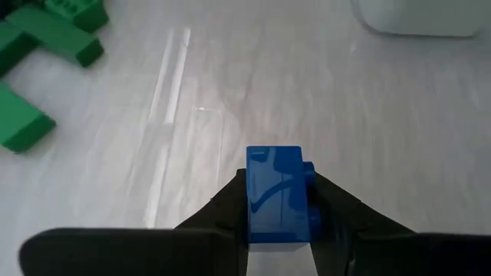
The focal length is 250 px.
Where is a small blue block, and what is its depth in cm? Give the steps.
Pixel: (277, 190)
Edges: (278, 146), (278, 241)
Size in the image = 241 − 146 = 95 px
True size ≈ 3.3 cm
Depth = focal length × true size ÷ size in the image = 250 × 3.3 ÷ 95 = 8.7 cm
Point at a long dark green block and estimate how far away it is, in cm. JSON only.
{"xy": [18, 44], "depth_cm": 19.4}
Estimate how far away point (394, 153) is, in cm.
18.9
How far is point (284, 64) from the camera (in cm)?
22.1
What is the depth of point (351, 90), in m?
0.21
